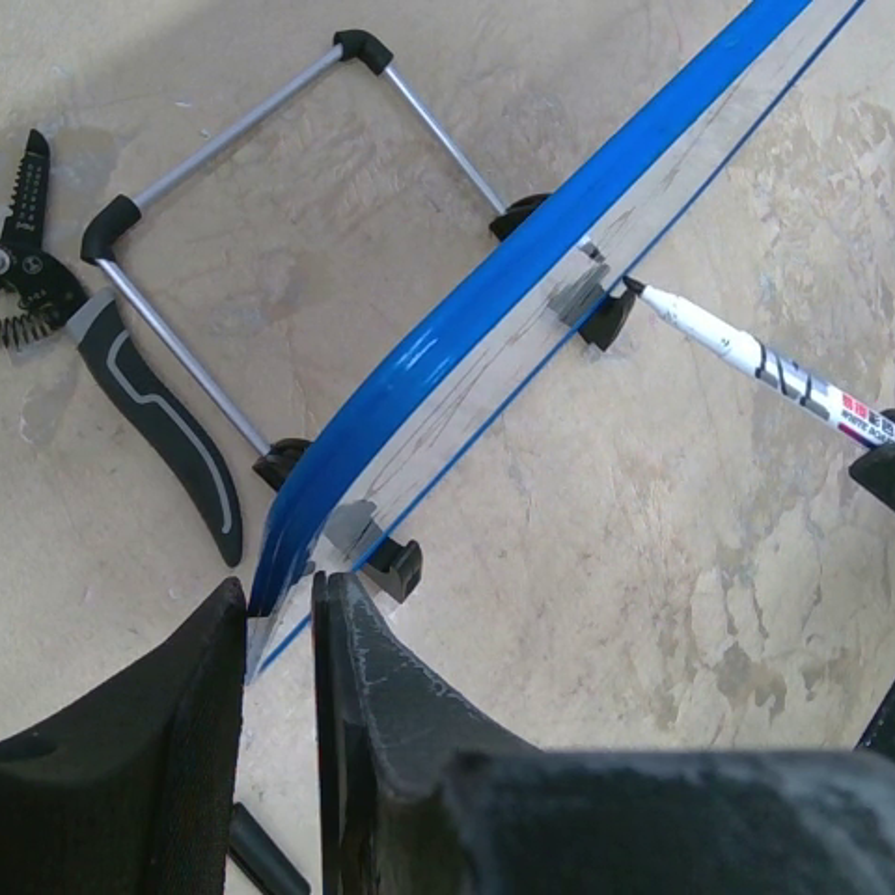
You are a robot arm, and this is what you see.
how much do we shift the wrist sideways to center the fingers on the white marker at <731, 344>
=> Right: 0.120m
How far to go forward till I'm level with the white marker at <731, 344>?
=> About 0.092m
